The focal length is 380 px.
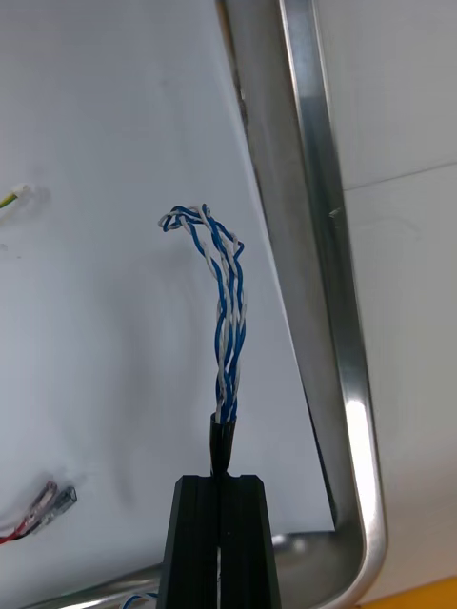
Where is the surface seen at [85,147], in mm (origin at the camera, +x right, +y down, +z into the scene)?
(-49, -56, 135)

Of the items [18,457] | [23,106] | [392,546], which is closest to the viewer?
[23,106]

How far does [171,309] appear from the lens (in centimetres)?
15.1

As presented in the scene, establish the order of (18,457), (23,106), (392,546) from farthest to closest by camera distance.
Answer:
(392,546)
(18,457)
(23,106)

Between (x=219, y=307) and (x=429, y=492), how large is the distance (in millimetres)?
151

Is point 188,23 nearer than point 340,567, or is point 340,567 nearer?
point 188,23

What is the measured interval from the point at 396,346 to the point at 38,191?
163mm

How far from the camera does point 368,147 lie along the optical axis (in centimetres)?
15.0

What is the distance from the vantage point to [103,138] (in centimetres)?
13.5

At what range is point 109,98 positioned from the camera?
132 mm

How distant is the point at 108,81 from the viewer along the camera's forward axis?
131 mm

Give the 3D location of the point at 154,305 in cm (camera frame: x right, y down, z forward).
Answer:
(-2.6, 0.1, 15.0)

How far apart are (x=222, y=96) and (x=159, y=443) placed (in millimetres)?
142

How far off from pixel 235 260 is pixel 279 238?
0.063 ft

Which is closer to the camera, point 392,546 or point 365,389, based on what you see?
point 365,389

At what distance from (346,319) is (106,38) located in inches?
5.04

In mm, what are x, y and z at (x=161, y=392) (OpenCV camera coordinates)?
(-25, 37, 158)

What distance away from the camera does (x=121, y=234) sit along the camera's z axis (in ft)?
0.468

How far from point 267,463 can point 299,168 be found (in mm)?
127

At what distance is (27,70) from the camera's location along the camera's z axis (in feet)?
0.418

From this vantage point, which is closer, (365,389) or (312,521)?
(365,389)

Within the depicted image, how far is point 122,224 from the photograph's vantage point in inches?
5.59

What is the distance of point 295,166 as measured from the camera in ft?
0.415
